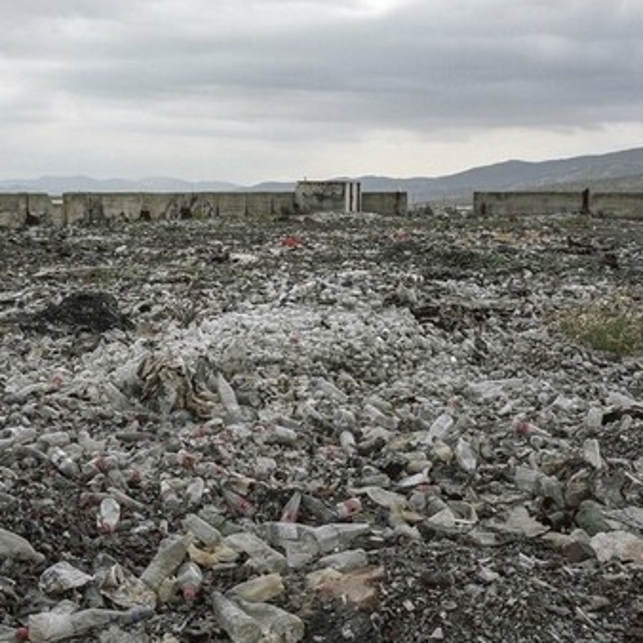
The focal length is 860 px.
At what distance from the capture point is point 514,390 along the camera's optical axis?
5802 mm

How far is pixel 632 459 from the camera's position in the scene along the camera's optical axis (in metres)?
4.71

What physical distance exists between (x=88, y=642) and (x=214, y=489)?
1.30m

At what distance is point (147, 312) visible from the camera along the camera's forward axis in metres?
7.67

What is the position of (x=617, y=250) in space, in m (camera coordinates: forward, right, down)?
(15.32, 5.03, -1.24)

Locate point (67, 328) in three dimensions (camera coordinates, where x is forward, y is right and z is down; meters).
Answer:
(6.80, -2.04, 0.06)

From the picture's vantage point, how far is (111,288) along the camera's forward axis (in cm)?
921

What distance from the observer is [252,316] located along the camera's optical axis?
292 inches

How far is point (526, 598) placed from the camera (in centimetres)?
302

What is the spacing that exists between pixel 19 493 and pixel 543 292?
734 centimetres

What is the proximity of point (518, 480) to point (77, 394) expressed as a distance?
2.54 m

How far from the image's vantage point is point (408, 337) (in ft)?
23.0

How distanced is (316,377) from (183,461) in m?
1.75

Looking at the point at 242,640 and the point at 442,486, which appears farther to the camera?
the point at 442,486

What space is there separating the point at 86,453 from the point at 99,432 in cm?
35

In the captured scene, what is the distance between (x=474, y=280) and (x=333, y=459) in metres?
6.33

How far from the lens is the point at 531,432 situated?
16.4 feet

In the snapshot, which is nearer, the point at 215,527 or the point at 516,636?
the point at 516,636

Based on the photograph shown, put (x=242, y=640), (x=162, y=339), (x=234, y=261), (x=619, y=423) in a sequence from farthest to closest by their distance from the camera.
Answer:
1. (x=234, y=261)
2. (x=162, y=339)
3. (x=619, y=423)
4. (x=242, y=640)

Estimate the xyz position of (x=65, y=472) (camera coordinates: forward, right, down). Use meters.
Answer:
(3.99, -1.20, 0.71)

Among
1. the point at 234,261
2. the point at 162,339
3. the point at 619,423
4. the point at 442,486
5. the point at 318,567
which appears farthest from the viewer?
the point at 234,261

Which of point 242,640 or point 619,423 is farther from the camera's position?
point 619,423

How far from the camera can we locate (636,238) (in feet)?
59.4
